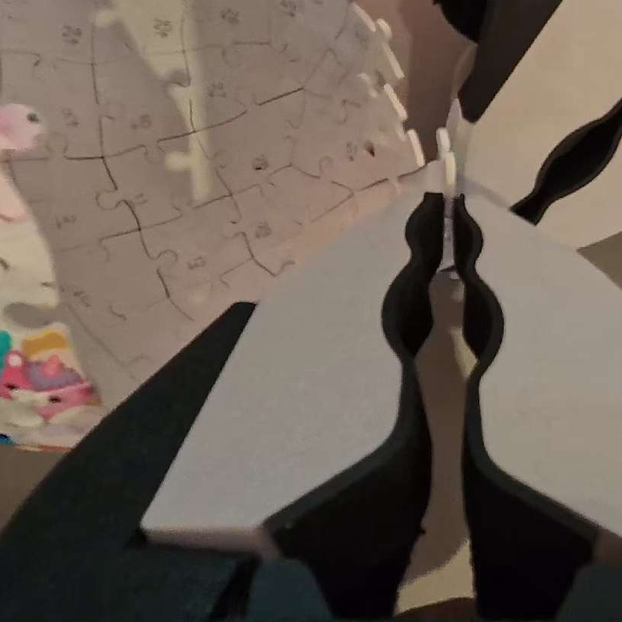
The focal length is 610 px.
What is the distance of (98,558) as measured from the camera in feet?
0.228

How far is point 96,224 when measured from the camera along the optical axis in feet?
0.297

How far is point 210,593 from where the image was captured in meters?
0.064

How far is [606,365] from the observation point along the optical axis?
7.8 centimetres

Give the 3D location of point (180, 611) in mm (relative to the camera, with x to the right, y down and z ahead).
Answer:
(-11, 27, 64)

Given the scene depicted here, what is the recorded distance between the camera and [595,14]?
11.2cm

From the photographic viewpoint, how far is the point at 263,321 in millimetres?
95

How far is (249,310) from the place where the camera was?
0.319 feet

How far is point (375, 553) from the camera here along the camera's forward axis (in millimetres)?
78

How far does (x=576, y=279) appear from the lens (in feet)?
0.304
